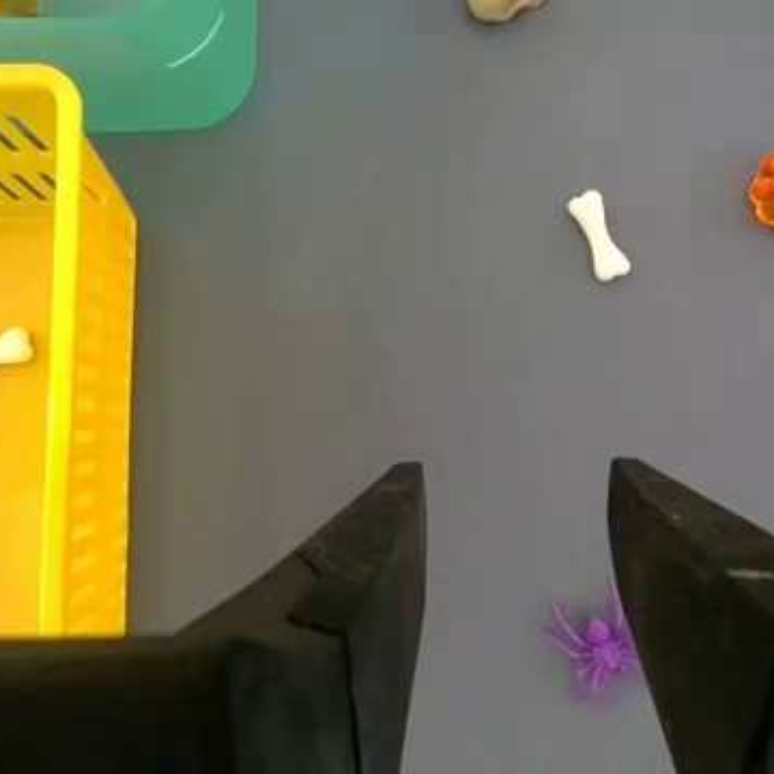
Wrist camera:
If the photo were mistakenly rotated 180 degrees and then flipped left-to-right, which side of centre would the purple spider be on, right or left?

right

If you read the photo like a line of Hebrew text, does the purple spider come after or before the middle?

before

